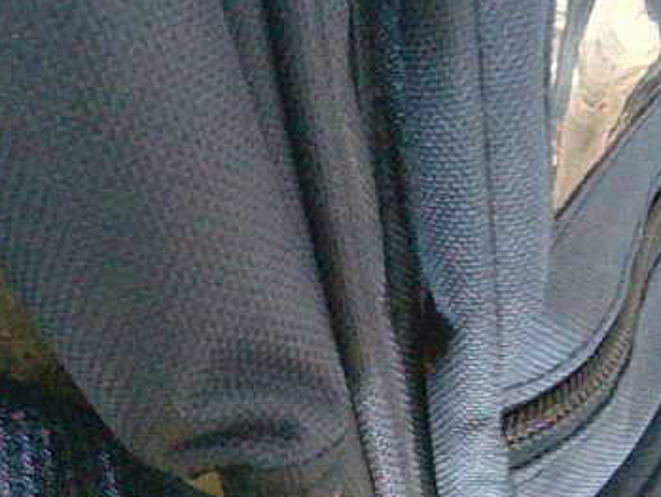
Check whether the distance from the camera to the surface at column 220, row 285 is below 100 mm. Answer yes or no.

yes

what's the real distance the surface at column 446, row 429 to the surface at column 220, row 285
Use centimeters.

around 7.2 cm

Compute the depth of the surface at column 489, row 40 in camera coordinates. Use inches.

around 4.0 in

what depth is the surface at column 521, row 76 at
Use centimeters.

around 10.7 cm

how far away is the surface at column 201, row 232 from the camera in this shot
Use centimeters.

around 6.2 cm

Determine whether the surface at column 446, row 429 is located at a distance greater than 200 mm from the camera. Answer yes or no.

no

